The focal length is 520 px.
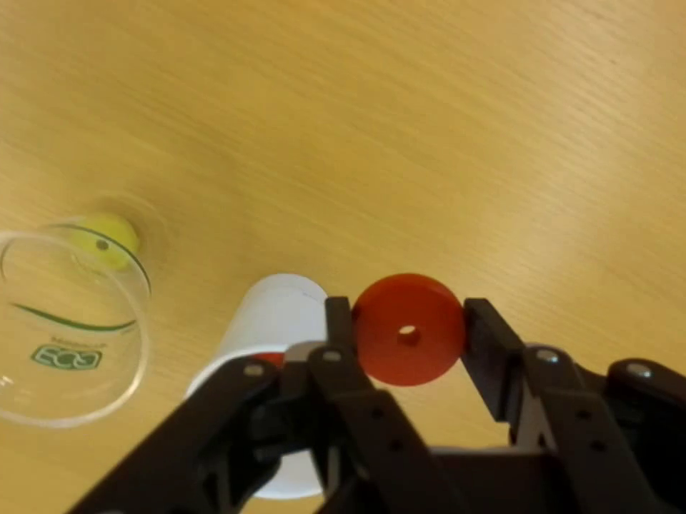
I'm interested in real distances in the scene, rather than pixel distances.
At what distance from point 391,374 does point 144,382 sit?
0.25 m

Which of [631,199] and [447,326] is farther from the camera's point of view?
[631,199]

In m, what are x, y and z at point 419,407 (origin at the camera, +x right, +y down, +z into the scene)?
(0.054, 0.108, 0.377)

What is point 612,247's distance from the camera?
0.34 meters

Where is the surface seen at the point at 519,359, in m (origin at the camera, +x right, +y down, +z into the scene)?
(0.043, 0.025, 0.130)

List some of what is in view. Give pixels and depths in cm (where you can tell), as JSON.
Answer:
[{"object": "clear cup", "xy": [68, 357]}, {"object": "white cup", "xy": [283, 313], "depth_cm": 25.8}, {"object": "orange block", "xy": [406, 311], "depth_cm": 16.1}]

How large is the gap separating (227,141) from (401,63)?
4.11 inches

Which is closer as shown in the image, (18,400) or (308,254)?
(18,400)

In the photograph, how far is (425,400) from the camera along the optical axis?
0.38m

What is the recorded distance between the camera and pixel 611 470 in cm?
8.4

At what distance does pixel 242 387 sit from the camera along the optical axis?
11.1 centimetres

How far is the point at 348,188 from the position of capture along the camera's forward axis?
30.9 centimetres

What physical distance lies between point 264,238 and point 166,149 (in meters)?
0.08

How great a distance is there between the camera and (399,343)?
0.16 m

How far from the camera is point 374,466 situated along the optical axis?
8.3cm

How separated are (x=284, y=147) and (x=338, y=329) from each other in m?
0.18

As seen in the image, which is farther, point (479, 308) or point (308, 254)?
point (308, 254)

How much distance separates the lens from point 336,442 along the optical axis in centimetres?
10.1
